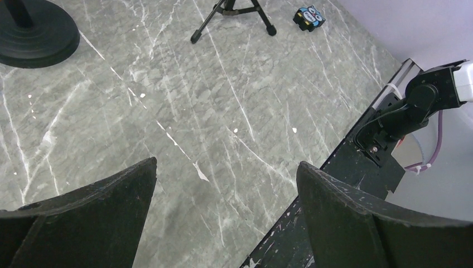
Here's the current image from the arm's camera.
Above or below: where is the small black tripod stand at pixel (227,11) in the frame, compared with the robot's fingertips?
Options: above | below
above
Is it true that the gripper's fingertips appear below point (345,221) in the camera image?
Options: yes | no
no
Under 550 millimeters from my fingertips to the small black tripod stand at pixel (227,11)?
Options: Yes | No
Yes
